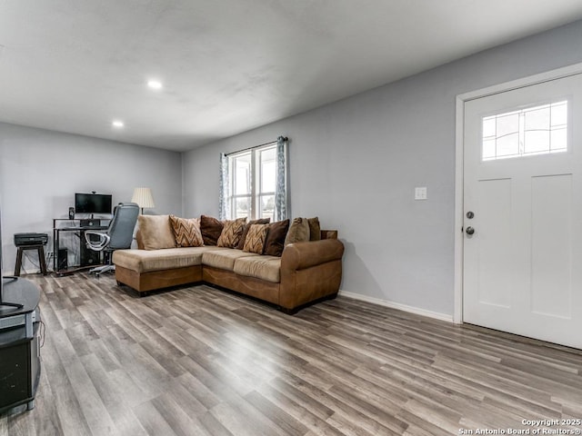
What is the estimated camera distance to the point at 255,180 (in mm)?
5004

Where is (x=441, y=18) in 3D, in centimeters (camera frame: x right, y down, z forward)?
(112, -148, 212)

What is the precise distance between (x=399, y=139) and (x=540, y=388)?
237cm

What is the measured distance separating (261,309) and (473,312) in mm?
2059

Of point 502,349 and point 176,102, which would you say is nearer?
point 502,349

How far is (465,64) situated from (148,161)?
5978 mm

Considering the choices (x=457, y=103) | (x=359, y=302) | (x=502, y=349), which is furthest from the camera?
(x=359, y=302)

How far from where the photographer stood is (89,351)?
2119 mm

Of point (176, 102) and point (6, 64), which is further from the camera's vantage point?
point (176, 102)

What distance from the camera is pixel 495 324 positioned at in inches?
99.0

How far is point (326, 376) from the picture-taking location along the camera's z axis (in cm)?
179

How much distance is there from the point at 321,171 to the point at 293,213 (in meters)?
0.79

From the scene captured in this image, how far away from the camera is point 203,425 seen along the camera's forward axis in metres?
1.37

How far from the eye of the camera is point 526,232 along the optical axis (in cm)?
236

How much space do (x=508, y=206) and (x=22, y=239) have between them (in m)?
6.32

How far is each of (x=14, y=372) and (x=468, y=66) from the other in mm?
3931

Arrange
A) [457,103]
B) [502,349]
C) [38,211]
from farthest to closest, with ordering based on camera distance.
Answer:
[38,211] → [457,103] → [502,349]

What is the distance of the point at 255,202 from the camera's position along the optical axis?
506 cm

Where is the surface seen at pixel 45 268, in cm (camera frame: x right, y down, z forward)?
(-401, 82, 464)

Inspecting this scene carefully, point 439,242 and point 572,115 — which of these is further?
point 439,242

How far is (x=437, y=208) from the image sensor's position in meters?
2.82

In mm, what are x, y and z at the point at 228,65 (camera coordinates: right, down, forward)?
(-615, -1505, 2814)

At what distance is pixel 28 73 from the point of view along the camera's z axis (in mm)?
2934
